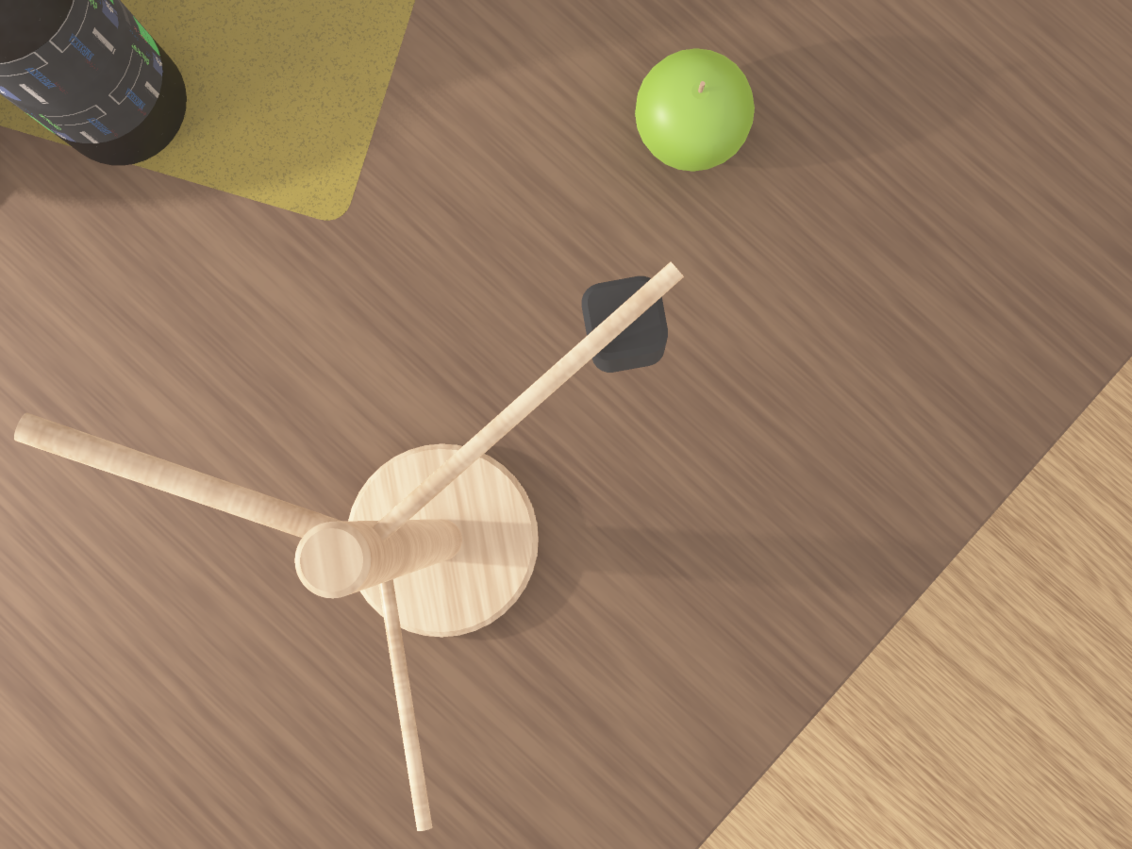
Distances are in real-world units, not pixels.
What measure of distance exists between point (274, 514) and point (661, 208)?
12.84 inches

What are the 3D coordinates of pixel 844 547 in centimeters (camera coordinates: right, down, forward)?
(15.6, 6.9, 64.7)

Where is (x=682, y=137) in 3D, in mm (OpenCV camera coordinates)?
(62, -152, 613)

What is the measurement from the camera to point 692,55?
615mm

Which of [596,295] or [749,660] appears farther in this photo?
[749,660]

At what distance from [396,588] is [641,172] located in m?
0.273

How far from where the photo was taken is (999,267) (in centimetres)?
65.9

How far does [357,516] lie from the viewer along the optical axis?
635 mm

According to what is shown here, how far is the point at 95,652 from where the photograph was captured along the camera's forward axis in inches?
25.35

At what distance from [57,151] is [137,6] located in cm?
9.7

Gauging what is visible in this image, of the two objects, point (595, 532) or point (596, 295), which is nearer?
point (596, 295)

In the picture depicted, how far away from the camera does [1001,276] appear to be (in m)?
0.658

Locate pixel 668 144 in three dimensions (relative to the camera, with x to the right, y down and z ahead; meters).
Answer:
(0.055, -0.150, 0.620)

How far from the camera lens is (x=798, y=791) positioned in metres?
1.526

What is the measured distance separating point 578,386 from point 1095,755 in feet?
3.956

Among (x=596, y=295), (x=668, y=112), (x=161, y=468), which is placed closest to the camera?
(x=596, y=295)

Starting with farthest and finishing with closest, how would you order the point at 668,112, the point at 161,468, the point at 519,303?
the point at 519,303
the point at 668,112
the point at 161,468

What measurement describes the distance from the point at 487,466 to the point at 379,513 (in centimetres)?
6.4

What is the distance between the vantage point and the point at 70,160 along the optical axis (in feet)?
2.185

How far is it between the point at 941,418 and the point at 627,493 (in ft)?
0.599

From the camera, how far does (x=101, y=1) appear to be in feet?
1.796

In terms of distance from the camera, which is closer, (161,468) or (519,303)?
(161,468)

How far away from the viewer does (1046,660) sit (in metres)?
1.538
